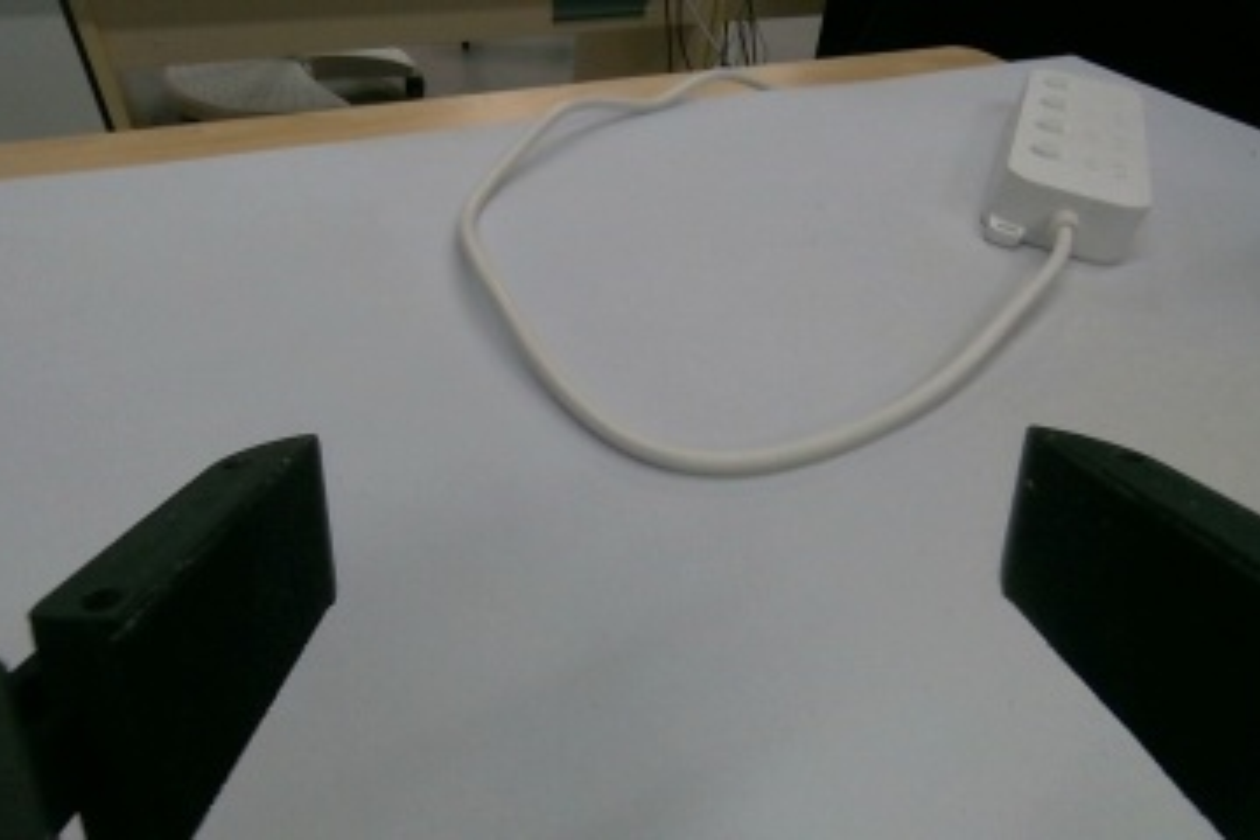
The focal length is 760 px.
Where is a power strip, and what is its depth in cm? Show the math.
Pixel: (1076, 155)
Endpoints: (1003, 152), (1150, 183)
Apparent size = sqrt((1150 - 1003)^2 + (183 - 152)^2) = 150 px
Actual size ≈ 7.1 cm
Distance = focal length * actual size / apparent size = 760 * 7.1 / 150 = 36.0 cm
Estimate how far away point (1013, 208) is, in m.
0.377
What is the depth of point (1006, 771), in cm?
18.5
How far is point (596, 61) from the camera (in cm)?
200.6
